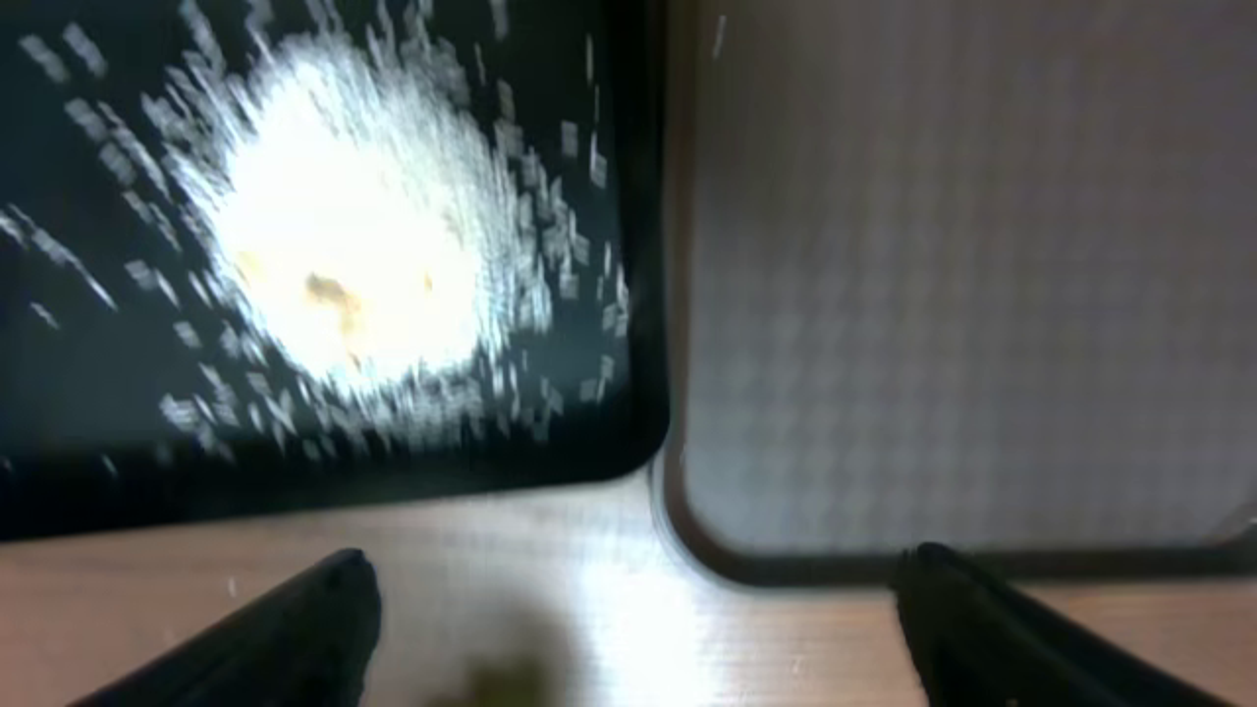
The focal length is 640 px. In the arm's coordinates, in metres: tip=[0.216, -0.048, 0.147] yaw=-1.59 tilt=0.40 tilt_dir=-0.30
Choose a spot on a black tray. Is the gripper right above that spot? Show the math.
Black tray: at (75, 380)
Where the gripper would land: (585, 415)
Offset right in the picture: about -0.182 m
Offset up in the picture: about 0.014 m
Picture right, in the arm's axes = (cos(yaw), sin(yaw)) = (cos(-1.59), sin(-1.59)) = (-0.019, -1.000)
Picture up, in the arm's axes = (-sin(yaw), cos(yaw)) = (1.000, -0.019)
Move = offset right * picture right + offset up * picture up = -0.182 * (-0.019, -1.000) + 0.014 * (1.000, -0.019) = (0.017, 0.182) m
Goal = tip + move = (0.216, -0.048) + (0.017, 0.182) = (0.233, 0.134) m
Distance to move = sqrt(0.017^2 + 0.182^2) = 0.183 m
Lined up (within 0.02 m)? 0.183 >= 0.02, so no
